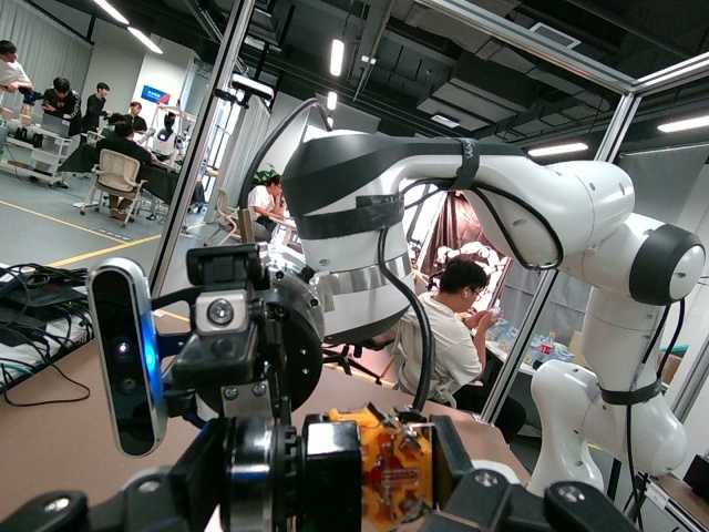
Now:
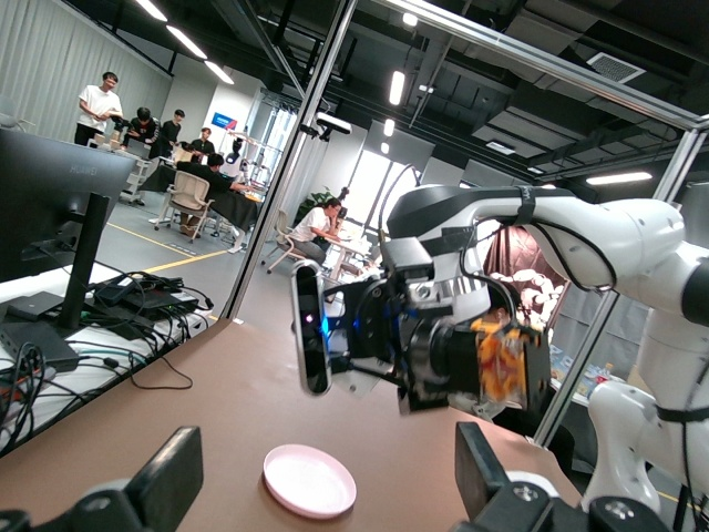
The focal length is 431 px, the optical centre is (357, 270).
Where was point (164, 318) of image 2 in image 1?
[61, 317]
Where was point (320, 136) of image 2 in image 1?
[239, 103]
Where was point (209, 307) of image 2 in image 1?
hidden
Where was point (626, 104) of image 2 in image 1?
[567, 68]
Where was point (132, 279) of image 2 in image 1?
[18, 273]
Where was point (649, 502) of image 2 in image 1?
[594, 483]
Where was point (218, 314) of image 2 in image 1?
hidden
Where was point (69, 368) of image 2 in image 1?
out of view
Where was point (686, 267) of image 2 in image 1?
[634, 241]
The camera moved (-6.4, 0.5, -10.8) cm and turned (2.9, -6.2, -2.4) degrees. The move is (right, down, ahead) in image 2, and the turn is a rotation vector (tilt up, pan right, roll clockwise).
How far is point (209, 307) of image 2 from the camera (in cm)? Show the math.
In image 1: hidden, so can't triangulate
Depth by eye ≈ 144.0 cm
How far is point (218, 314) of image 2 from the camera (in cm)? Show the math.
In image 1: hidden, so can't triangulate
Depth by eye ≈ 151.9 cm
